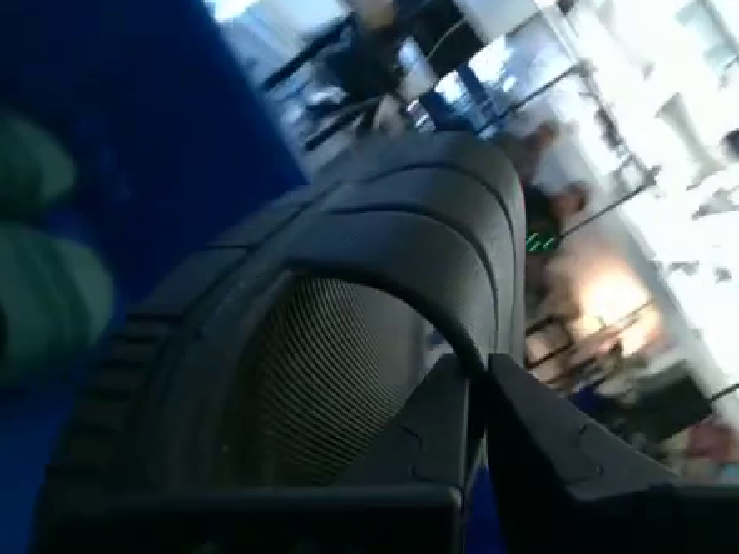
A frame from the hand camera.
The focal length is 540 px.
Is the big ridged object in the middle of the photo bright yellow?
No, the big ridged object in the middle is black or dark grey.
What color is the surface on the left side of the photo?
The surface on the left is a deep blue.
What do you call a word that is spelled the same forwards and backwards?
A word spelled the same forwards and backwards is called a palindrome.
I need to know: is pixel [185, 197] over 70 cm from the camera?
No.
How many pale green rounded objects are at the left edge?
Two
